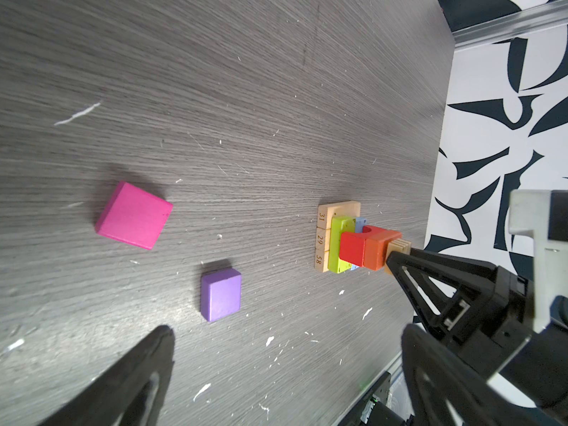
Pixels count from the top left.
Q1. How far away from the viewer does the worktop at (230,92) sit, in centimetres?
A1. 18.2

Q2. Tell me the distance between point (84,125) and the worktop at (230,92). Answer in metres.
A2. 0.096

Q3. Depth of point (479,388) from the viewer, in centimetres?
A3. 6.6

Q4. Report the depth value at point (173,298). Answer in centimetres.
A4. 17.8

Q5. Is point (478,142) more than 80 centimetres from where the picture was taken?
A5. no

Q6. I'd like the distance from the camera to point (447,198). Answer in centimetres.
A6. 62.4

